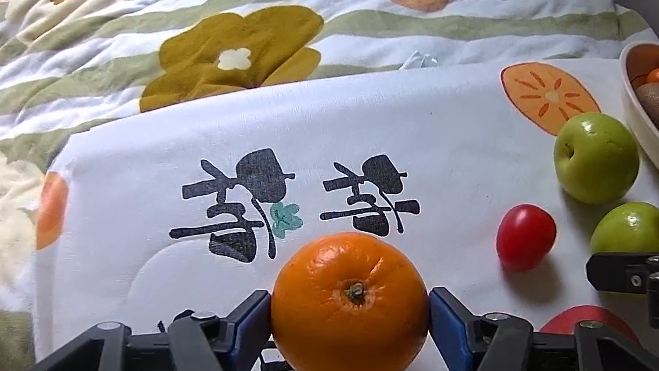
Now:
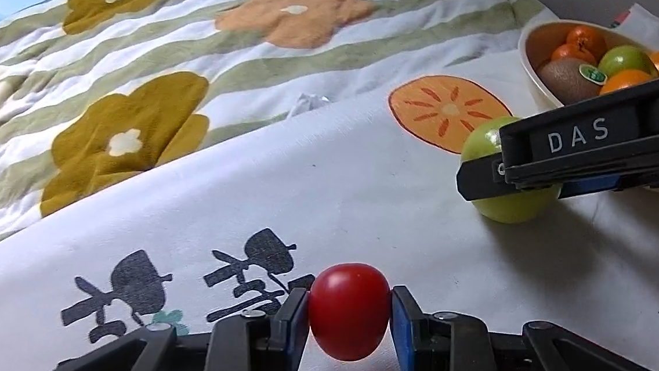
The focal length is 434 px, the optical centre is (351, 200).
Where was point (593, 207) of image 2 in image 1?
hidden
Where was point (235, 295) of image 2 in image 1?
[349, 202]
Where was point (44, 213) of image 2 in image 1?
[144, 108]
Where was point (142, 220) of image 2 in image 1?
[273, 124]
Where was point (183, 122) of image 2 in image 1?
[294, 52]
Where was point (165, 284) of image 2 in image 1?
[287, 181]
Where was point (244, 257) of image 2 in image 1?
[361, 173]
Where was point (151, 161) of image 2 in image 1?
[256, 81]
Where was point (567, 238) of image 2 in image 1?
hidden
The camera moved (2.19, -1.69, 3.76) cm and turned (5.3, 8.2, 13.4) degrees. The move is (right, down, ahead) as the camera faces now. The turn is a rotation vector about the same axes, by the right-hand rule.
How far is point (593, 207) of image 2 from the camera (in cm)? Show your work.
Same point in image 1: hidden, so can't triangulate
Depth by eye ≈ 23.1 cm
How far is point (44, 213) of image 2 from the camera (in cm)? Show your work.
Same point in image 1: (144, 108)
Lens distortion: too large to triangulate
Depth by eye ≈ 45.3 cm
